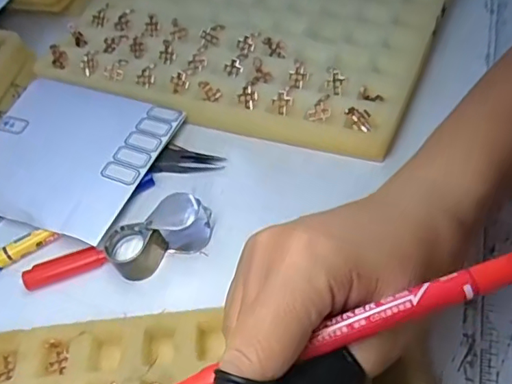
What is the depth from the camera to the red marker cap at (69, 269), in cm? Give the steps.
Edge pixels: (22, 283), (105, 253)
Actual size across the line of sight ≈ 4.9 cm
Size in pixels = √((105 - 22)² + (283 - 253)²) = 88 px
Focal length ≈ 530 px
Depth = focal length × actual size / size in pixels = 530 × 4.9 / 88 = 29.5 cm
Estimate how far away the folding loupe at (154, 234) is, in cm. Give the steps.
Edge pixels: (114, 267), (208, 208)
Actual size across the line of sight ≈ 6.0 cm
Size in pixels = √((208 - 114)² + (267 - 208)²) = 111 px
Depth = focal length × actual size / size in pixels = 530 × 6.0 / 111 = 28.6 cm
